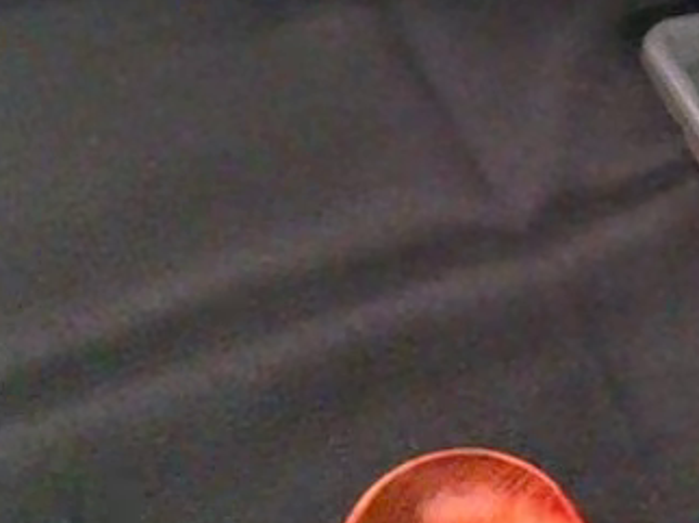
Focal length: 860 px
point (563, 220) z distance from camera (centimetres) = 26
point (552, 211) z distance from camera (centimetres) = 26
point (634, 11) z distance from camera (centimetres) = 30
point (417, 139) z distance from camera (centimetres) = 28
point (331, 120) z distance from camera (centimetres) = 28
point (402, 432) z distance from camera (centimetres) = 23
